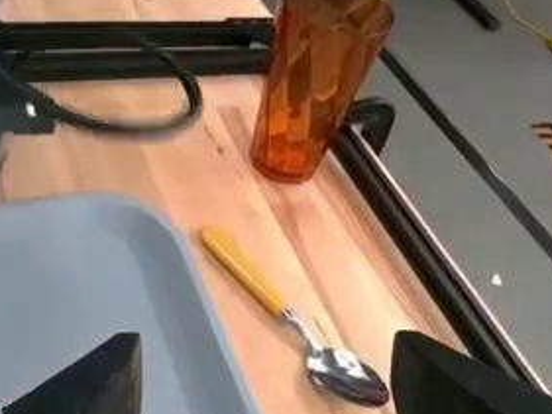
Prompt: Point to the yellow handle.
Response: (248, 271)

